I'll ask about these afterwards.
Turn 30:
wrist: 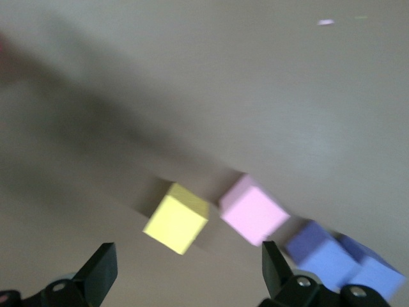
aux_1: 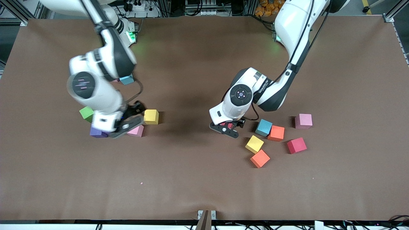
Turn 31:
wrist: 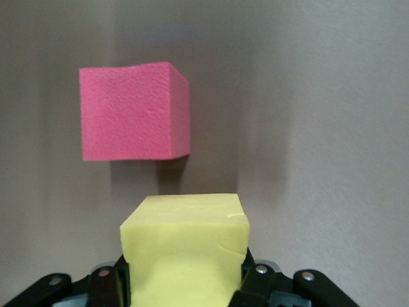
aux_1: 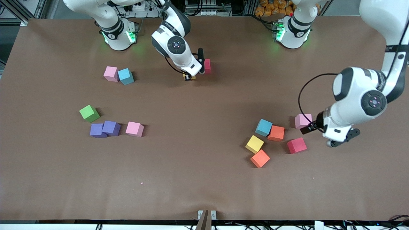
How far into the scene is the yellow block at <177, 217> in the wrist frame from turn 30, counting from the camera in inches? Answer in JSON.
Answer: {"result_in": 12.6}
